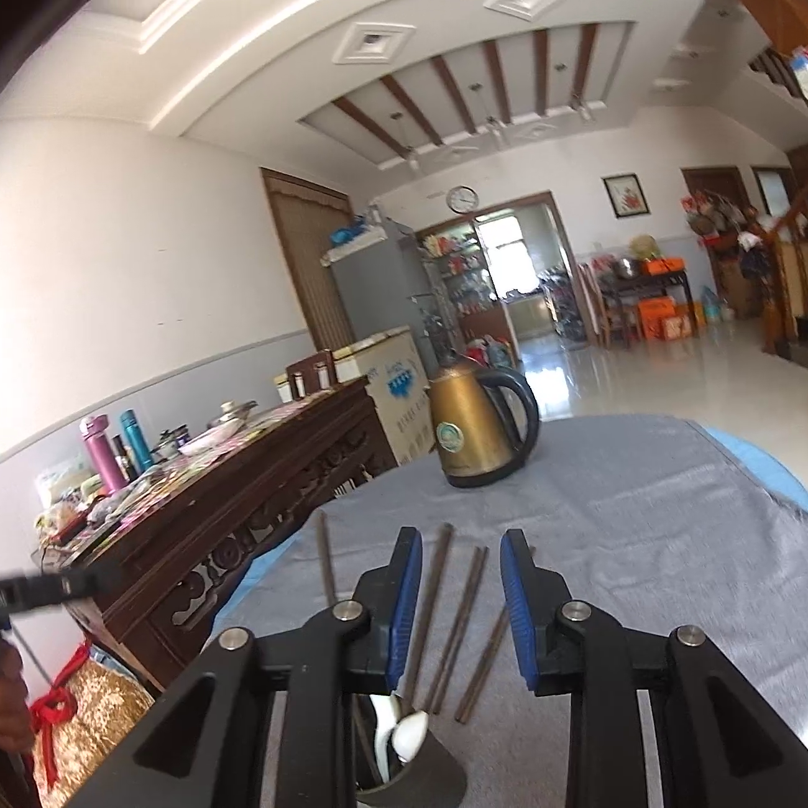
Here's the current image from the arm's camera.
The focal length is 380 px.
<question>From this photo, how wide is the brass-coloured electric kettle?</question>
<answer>Around 0.181 meters</answer>
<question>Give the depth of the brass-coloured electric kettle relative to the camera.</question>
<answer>Around 0.643 meters</answer>
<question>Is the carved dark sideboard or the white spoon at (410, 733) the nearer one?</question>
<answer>The white spoon</answer>
